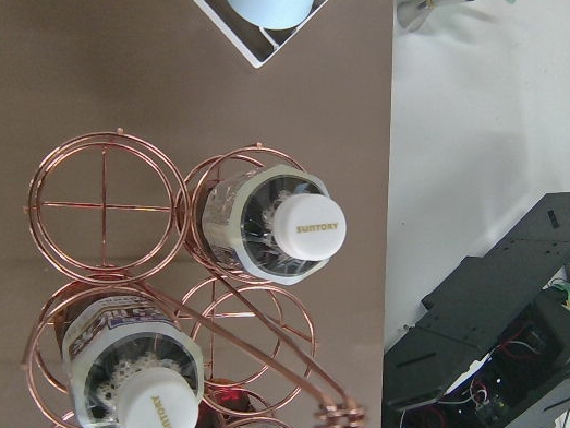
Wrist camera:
Between the point at x=9, y=141 and the point at x=448, y=302, the one more in the foreground is the point at x=9, y=141.
The camera is separated from the point at x=410, y=121 by 68 centimetres.
From where the picture was taken, the point at x=404, y=274 is about 67 centimetres away.
The segment joining the point at x=448, y=302 and the point at x=185, y=177 has a length of 37 centimetres.
